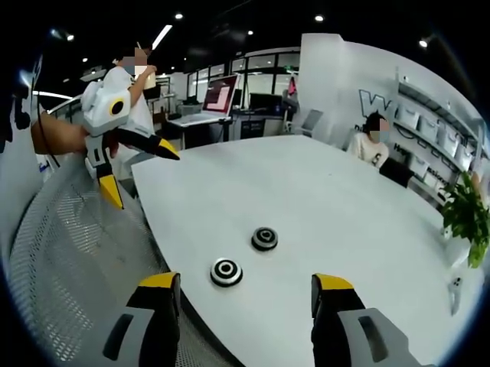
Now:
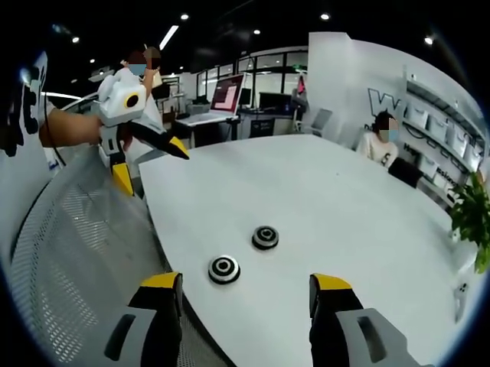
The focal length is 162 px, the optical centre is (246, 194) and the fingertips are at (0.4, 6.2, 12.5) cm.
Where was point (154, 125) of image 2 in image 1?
[141, 130]
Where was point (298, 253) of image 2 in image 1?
[297, 254]
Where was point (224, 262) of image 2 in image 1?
[227, 265]
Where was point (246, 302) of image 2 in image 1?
[249, 305]
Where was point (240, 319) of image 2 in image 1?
[245, 322]
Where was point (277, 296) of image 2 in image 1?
[279, 297]
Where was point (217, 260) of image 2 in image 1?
[219, 263]
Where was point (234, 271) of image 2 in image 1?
[236, 274]
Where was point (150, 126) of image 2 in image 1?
[137, 131]
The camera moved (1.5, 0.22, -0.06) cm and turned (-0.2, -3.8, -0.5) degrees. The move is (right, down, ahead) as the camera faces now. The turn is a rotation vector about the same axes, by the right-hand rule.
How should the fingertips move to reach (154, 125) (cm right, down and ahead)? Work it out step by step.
Match in image 1: (141, 130)
Lens distortion: too large to triangulate
Depth ≈ 22.4 cm
Right of the camera ≈ -15.6 cm
Down from the camera ≈ -11.6 cm
Offset = (right, down, depth) - fingertips = (-15.6, -11.6, 22.4) - (0.4, 6.2, 12.5) = (-16.0, -17.8, 9.9) cm
Would the fingertips close on that exact spot? no
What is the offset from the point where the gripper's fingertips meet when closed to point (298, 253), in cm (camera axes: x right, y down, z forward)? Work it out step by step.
Match in image 1: (297, 254)
Lens distortion: small
Without the rotation = (297, 254) rotated by (0.2, 3.8, 0.5) degrees = (308, 255)
Parallax in x = 308 - 298 = 10 px
Pixels from centre = 308 - 246 = 62 px
Depth = (focal length · move right - pixels from centre · move ahead) / parallax = (162 · 1.5 - 62 · (-0.06)) / 10 = (243 - (-3.72)) / 10 = 246.72 / 10 = 24.7 cm
Right of the camera ≈ 8.7 cm
Down from the camera ≈ 9.8 cm
Offset = (right, down, depth) - fingertips = (8.7, 9.8, 24.7) - (0.4, 6.2, 12.5) = (8.3, 3.6, 12.2) cm
Would the fingertips close on that exact spot? no
